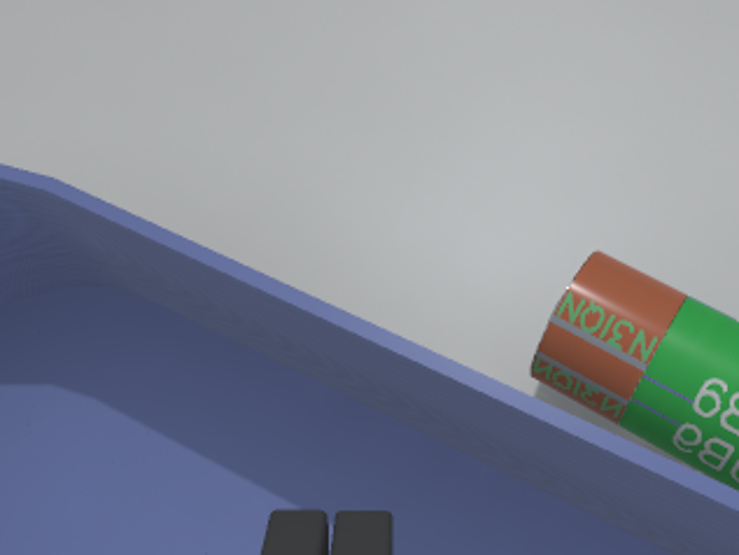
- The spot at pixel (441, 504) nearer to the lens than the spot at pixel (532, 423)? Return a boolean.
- false
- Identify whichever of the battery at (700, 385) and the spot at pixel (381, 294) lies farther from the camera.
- the spot at pixel (381, 294)
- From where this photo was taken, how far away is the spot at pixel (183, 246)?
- approximately 13.6 centimeters
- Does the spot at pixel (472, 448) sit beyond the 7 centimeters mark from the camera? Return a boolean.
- true
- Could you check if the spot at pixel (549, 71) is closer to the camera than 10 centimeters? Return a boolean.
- false
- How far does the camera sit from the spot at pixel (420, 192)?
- approximately 18.8 centimeters
